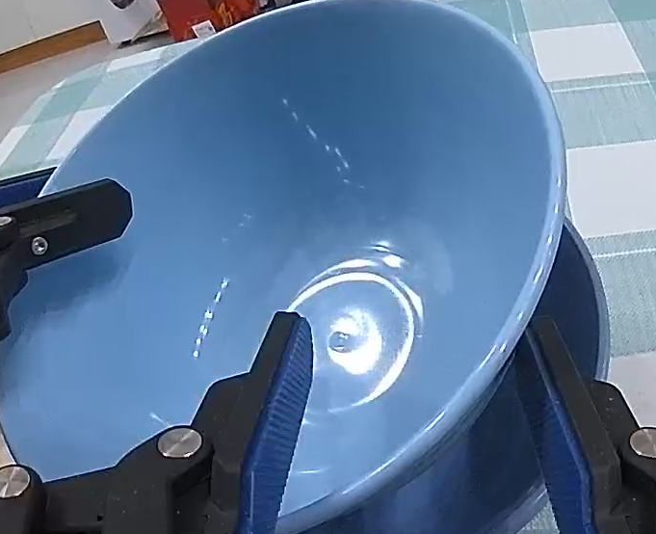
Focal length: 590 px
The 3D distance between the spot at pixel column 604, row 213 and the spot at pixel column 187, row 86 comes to 8.7 inches.
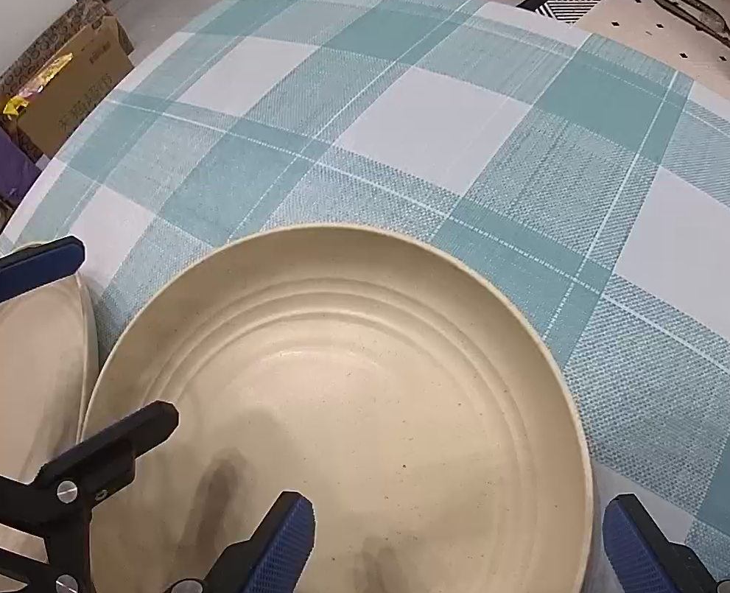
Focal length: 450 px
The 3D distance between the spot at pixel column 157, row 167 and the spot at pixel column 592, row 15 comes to 46.3 inches.
